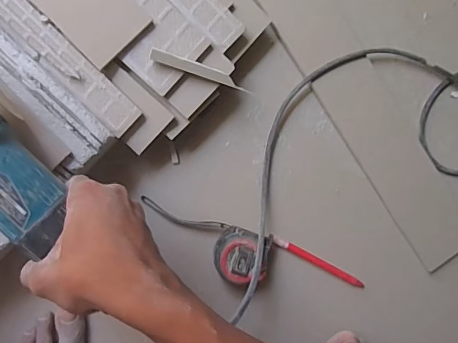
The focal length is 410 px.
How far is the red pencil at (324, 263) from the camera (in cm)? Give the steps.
Edges: (272, 238), (364, 287)
Actual span across the line of sight ≈ 12.7 cm
Span in pixels = sqrt((364 - 272)^2 + (287 - 238)^2) = 104 px
Depth = focal length * actual span / span in pixels = 410 * 12.7 / 104 = 50.1 cm
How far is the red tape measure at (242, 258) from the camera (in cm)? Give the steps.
Edges: (242, 229), (242, 288)
Actual span across the line of sight ≈ 6.9 cm
Span in pixels = 288 - 229 = 59 px
Depth = focal length * actual span / span in pixels = 410 * 6.9 / 59 = 47.9 cm
